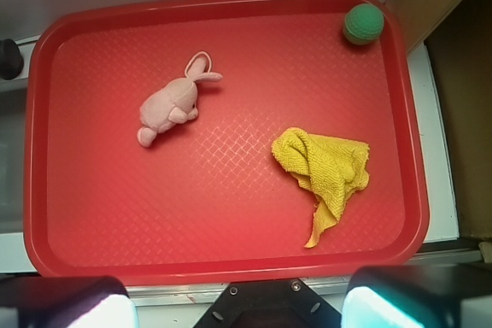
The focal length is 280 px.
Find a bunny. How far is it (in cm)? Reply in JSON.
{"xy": [171, 107], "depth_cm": 29.5}
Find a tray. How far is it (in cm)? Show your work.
Position in the image: (184, 213)
Endpoints: (26, 150), (416, 127)
Size in the image = sqrt((416 - 26)^2 + (150 - 127)^2) = 391 px
Physical size: about 43.8 cm
Depth = focal length * physical size / size in the image = 280 * 43.8 / 391 = 31.4 cm
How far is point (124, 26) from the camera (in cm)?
33.2
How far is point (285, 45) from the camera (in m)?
0.323
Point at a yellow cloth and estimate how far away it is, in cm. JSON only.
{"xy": [325, 176], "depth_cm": 28.4}
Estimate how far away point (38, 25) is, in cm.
34.4
